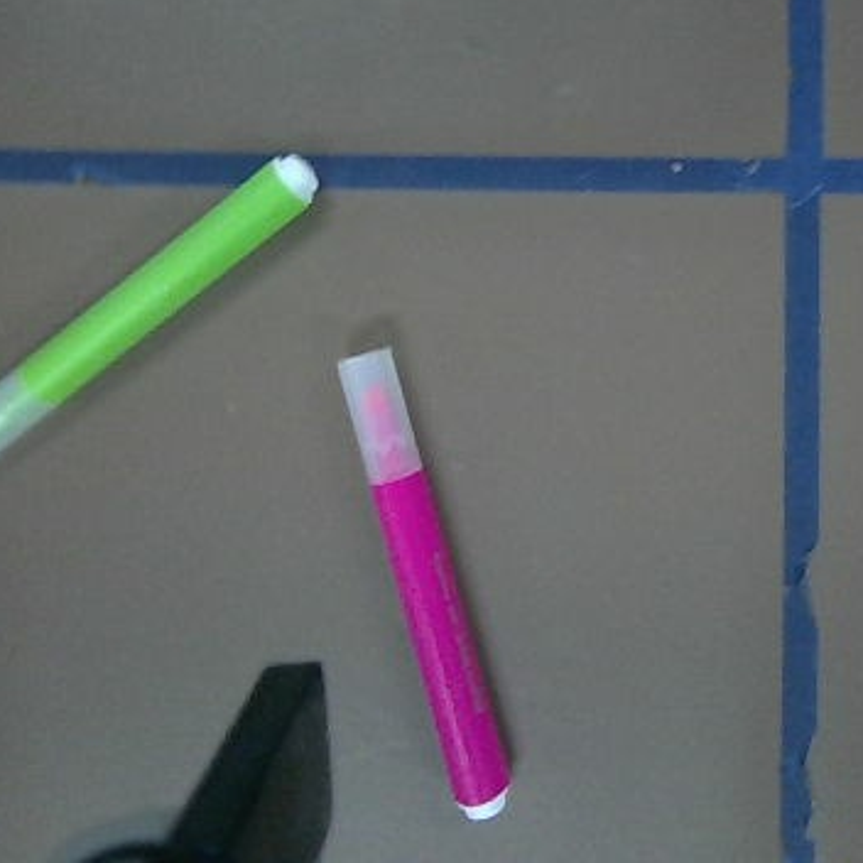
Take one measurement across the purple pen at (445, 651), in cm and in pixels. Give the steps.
Real size: about 13.3 cm
Endpoints: (364, 353), (491, 817)
Size in the image = sqrt((491 - 364)^2 + (817 - 353)^2) = 481 px
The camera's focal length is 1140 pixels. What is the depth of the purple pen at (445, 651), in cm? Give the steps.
Distance from the camera = focal length * real size / size in the image = 1140 * 13.3 / 481 = 31.5 cm
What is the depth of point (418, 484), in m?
0.31
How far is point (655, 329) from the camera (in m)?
0.32
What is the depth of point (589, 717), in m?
0.32
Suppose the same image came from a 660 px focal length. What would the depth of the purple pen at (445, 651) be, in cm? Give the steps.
Distance from the camera = focal length * real size / size in the image = 660 * 13.3 / 481 = 18.2 cm
